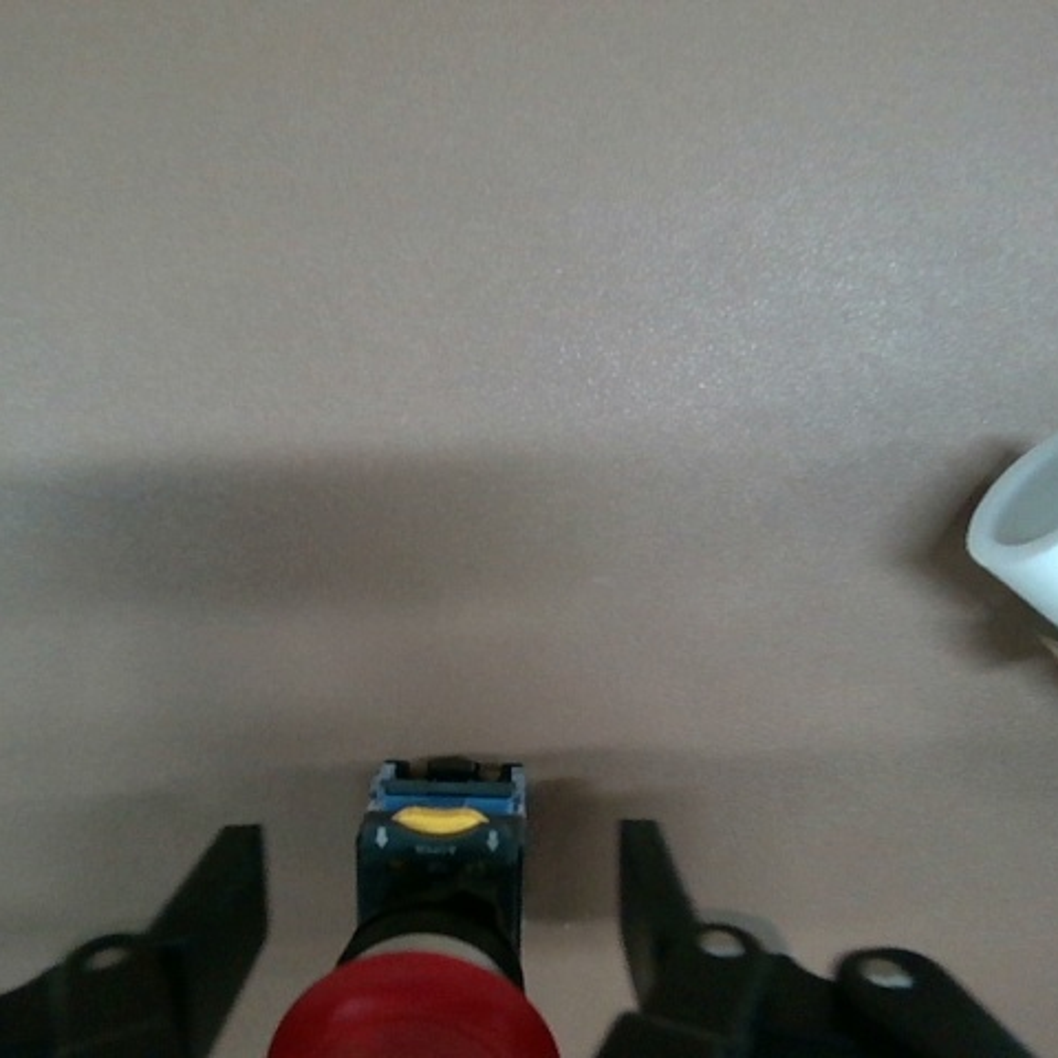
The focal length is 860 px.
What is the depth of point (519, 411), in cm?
17.1
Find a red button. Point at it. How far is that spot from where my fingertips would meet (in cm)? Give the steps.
Where the fingertips would meet: at (442, 861), depth ≈ 16.4 cm
Red button: at (413, 1021), depth ≈ 10.1 cm
Forward = object depth − fingertip depth = 10.1 − 16.4 = -6.3 cm
Right of the fingertips ≈ 0.0 cm
Down from the fingertips ≈ -0.4 cm
Straight-line distance = √(forward² + right² + down²) = √((-6.3)² + 0.0² + (-0.4)²) = 6.3 cm
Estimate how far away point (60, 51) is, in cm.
16.3
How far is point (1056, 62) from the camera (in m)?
0.163
